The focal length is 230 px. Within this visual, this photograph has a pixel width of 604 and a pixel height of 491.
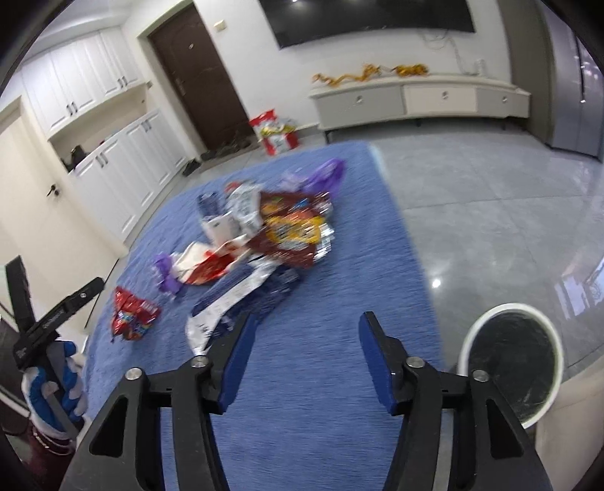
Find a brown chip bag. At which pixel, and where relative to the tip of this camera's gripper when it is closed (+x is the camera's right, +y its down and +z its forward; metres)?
(291,230), offset (-0.017, -0.064, 0.120)

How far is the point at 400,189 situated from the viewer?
1003mm

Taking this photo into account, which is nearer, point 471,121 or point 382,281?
point 382,281

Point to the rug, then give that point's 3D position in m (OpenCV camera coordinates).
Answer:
(325, 397), at (0.015, 0.112, 0.163)

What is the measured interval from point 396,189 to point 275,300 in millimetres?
965

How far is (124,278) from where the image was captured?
401 millimetres

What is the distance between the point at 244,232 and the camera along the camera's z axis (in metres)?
0.277

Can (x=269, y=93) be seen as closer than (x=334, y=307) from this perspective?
No

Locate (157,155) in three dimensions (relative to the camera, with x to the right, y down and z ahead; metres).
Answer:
(-1.609, -1.098, 1.969)

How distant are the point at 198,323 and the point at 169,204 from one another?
48.4 centimetres

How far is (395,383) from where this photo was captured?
6.7cm

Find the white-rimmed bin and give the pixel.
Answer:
(510, 359)

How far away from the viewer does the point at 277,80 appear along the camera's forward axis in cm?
142.5

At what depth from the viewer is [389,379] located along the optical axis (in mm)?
69

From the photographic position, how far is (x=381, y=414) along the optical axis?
0.460ft

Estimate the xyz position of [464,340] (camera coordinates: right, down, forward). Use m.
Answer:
(0.443, 0.233, 0.514)

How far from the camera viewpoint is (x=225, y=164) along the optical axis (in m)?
2.078

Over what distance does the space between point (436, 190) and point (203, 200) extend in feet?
3.224

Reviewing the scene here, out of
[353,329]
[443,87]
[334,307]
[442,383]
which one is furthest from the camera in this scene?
[443,87]

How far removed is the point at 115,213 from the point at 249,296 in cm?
211.3
